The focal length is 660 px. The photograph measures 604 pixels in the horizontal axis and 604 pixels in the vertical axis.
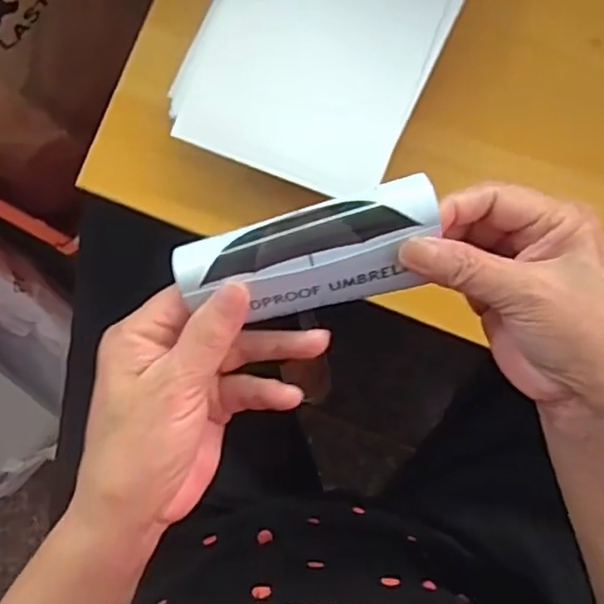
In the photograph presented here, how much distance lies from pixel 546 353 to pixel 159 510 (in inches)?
7.07

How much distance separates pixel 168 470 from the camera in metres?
0.286

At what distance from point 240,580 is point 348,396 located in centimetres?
63.8

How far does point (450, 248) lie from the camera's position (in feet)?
0.950

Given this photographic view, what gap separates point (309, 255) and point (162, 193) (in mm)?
135

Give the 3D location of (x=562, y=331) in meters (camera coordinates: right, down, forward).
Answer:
(0.107, 0.012, 0.281)

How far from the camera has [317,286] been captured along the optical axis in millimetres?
303

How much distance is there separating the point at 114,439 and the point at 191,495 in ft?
0.171

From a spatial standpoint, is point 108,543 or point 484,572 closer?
point 108,543

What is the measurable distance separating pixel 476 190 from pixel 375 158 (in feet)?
0.306

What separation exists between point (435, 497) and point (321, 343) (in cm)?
22.8

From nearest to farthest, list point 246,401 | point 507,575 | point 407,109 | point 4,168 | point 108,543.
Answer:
point 108,543 → point 246,401 → point 407,109 → point 507,575 → point 4,168

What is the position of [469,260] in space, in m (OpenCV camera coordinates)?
(0.071, -0.018, 0.288)

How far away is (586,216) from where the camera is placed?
29.3 centimetres

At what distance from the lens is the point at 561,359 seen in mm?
284

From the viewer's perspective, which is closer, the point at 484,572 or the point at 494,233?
the point at 494,233

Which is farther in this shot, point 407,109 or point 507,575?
point 507,575

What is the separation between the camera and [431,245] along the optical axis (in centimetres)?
29.1

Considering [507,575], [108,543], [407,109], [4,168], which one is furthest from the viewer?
[4,168]

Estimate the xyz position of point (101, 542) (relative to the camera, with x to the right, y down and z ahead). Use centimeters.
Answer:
(-8.6, 10.3, 28.2)

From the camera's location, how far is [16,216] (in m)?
0.665

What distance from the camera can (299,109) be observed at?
1.247 ft

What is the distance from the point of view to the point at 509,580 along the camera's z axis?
45.7cm
